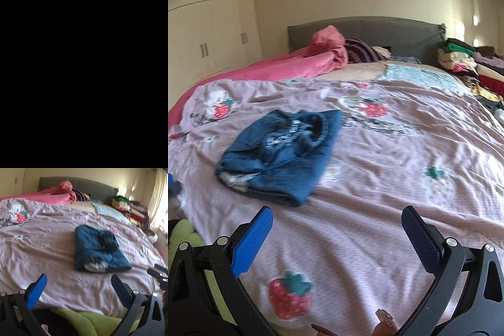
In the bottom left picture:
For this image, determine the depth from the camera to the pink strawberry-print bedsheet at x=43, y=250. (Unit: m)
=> 0.204 m.
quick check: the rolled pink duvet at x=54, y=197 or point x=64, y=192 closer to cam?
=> Should be the rolled pink duvet at x=54, y=197.
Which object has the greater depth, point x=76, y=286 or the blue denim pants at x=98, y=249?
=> The blue denim pants at x=98, y=249 is more distant.
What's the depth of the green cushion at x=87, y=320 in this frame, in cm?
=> That's 10.6 cm.
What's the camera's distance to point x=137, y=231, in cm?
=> It's about 63.7 cm away.
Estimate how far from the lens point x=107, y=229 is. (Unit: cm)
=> Maybe 44.6 cm.
